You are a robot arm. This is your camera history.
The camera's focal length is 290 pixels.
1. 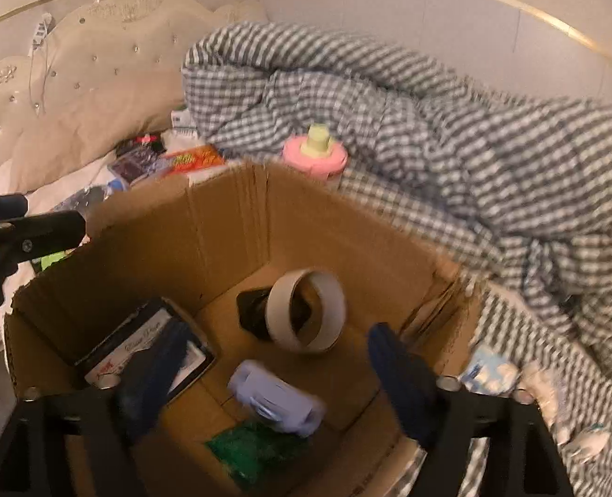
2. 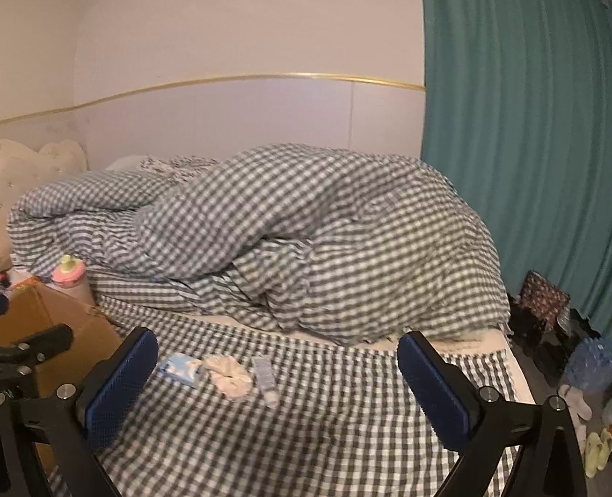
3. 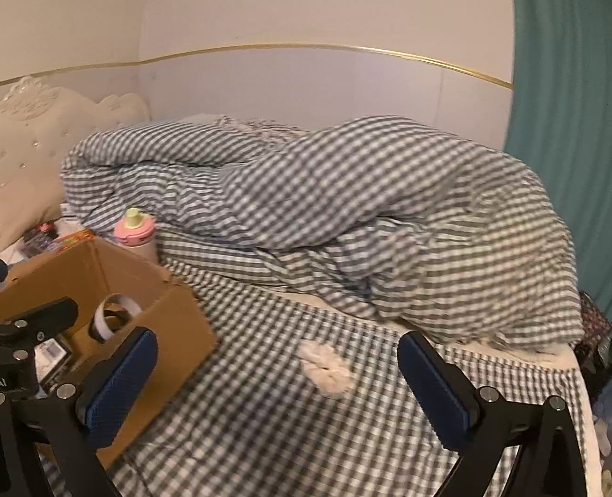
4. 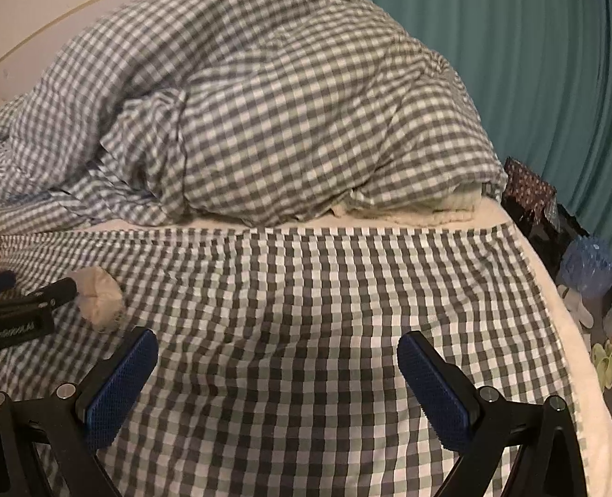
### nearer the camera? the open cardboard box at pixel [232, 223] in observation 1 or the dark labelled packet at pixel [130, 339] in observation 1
the dark labelled packet

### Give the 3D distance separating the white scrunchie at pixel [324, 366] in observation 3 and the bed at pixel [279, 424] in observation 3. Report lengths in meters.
0.106 metres

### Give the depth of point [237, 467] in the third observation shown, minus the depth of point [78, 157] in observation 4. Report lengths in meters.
-0.046 metres

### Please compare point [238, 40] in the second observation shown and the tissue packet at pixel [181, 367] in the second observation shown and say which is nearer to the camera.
the tissue packet at pixel [181, 367] in the second observation shown

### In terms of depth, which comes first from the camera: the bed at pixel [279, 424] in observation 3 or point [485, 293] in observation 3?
the bed at pixel [279, 424] in observation 3

